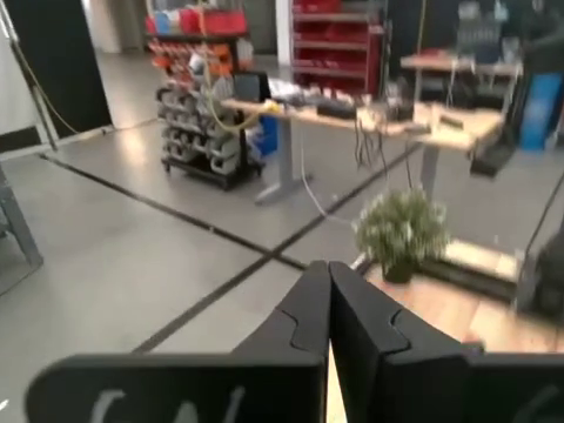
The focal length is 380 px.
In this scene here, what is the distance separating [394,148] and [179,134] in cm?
213.4

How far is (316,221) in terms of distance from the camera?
284.0cm

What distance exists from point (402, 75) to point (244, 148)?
8.836 feet

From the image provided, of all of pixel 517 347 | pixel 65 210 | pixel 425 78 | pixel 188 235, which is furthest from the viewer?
pixel 425 78

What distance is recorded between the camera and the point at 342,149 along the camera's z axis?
4.10 m

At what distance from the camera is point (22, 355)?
1.82 meters

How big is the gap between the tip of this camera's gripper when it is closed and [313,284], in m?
0.02

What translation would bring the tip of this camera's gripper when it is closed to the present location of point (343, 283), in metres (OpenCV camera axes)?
(0.001, -0.003, -0.021)

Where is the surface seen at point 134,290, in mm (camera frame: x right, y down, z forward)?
(-856, 461, 2231)

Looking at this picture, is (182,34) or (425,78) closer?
(182,34)

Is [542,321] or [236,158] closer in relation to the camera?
[542,321]

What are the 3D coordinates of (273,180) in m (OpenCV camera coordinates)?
(-0.078, -0.288, 3.534)

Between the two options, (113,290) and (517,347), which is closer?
(517,347)

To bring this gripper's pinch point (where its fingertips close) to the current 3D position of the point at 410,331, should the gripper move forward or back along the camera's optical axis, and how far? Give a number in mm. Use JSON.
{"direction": "back", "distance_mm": 44}

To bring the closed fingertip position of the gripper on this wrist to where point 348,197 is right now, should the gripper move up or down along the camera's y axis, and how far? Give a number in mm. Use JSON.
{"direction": "up", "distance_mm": 132}

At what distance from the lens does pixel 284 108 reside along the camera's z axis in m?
2.60

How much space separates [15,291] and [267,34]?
502.4 centimetres

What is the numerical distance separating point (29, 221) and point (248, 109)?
1.94 m

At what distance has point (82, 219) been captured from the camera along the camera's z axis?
301.5 cm

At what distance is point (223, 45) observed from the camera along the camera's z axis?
291.4cm

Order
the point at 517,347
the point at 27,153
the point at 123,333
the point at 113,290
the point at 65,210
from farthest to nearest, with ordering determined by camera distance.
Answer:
the point at 27,153
the point at 65,210
the point at 113,290
the point at 123,333
the point at 517,347

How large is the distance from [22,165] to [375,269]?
4390 millimetres

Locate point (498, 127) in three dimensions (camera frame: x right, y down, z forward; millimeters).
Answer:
(1287, -499, 2204)

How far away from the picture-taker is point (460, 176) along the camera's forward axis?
3.40 metres

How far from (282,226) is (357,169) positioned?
120.5 centimetres

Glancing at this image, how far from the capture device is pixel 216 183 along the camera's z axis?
11.520 ft

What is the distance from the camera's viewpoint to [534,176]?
3370mm
